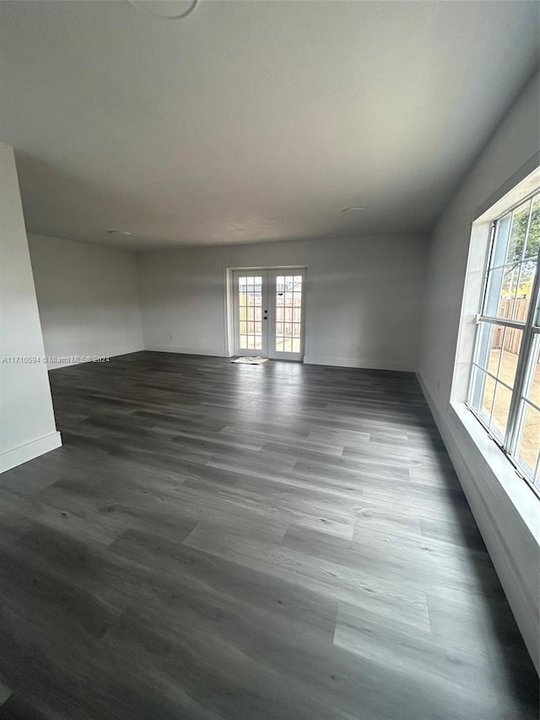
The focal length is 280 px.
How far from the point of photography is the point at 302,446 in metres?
2.57

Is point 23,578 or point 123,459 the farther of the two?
point 123,459

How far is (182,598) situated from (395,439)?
214cm

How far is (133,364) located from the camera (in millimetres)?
5781

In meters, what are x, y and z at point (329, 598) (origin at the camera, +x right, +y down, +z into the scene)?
(0.27, 1.07, 1.26)

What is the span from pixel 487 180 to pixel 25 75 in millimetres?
2835

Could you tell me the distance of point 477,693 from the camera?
95cm

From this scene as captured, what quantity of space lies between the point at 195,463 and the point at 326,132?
2590 mm

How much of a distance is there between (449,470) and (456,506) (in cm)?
42

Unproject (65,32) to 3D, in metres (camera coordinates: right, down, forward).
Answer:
(-0.87, -1.39, 1.20)

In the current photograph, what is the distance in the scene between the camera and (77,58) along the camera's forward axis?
1.32 m

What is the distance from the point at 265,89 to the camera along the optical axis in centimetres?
150

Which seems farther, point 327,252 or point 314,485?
point 327,252

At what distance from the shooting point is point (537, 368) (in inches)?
57.4

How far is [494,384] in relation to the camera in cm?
201

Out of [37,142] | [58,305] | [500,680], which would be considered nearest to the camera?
[500,680]

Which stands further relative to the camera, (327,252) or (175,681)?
(327,252)

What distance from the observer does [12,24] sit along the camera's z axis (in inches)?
45.9

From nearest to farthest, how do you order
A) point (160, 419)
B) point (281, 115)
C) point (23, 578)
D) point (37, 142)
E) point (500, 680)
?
point (500, 680), point (23, 578), point (281, 115), point (37, 142), point (160, 419)

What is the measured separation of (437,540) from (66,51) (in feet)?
9.98

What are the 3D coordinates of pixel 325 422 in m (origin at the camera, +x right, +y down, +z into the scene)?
(0.60, 0.67, 3.06)

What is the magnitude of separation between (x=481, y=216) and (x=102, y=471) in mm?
3482

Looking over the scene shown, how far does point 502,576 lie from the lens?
1305mm
